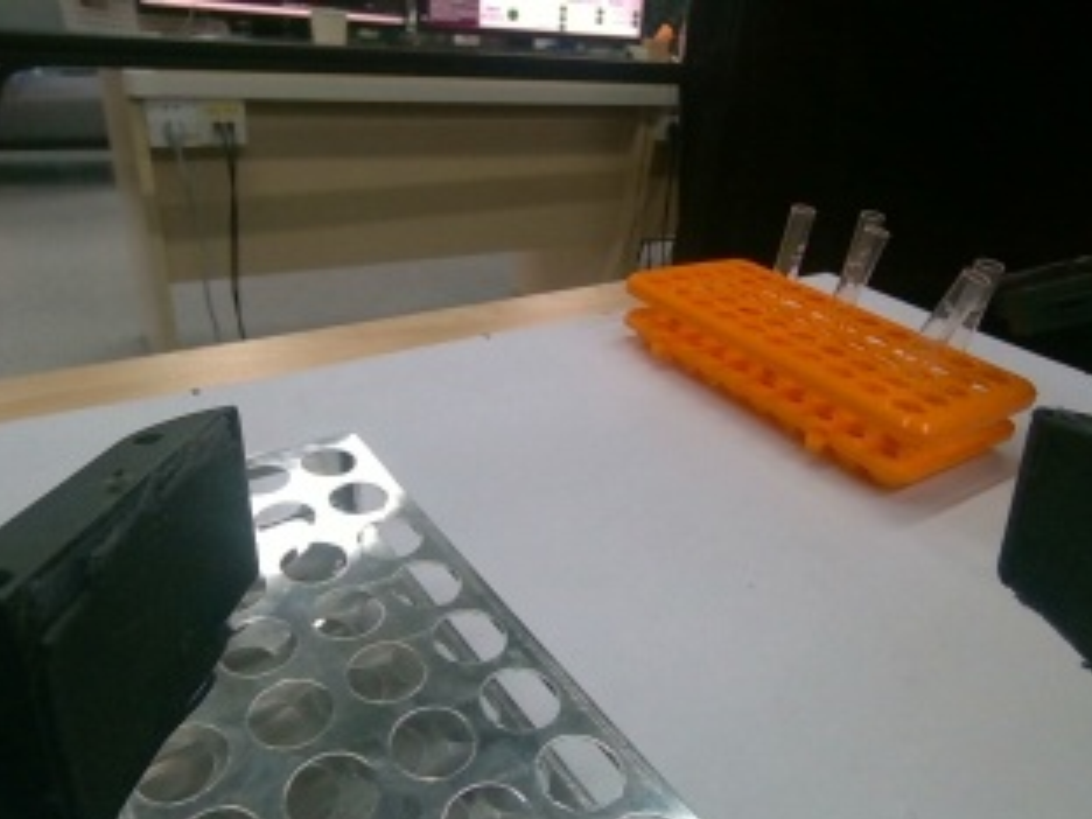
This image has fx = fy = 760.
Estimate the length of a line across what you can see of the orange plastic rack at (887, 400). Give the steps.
True span ≈ 24.3 cm
Edge pixels: (630, 288), (985, 446)
Span in the image = √((985 - 630)² + (446 - 288)²) = 389 px
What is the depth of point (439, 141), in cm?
164.7
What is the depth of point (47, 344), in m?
1.953
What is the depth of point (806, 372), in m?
0.431
